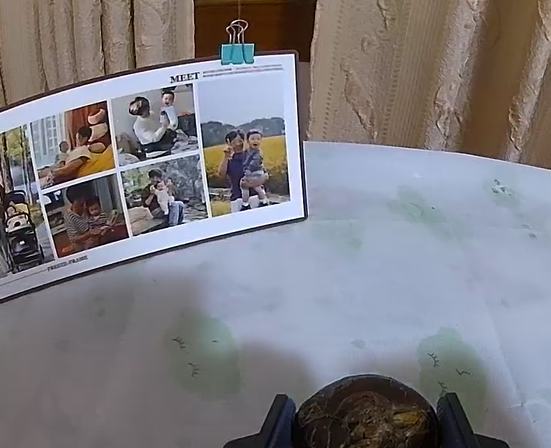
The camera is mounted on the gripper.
From the lens, the point at (279,217) is about 14 in away.
From the lens, the point at (66,222) is about 11 in away.
From the lens, the point at (371,51) is about 23 in away.
From the lens, the point at (277,4) is about 24 in away.
From the lens, the point at (536,404) is about 7 in away.
From the lens, the point at (157,223) is about 12 in away.
The point at (277,4) and the point at (100,385) are 23 in apart.
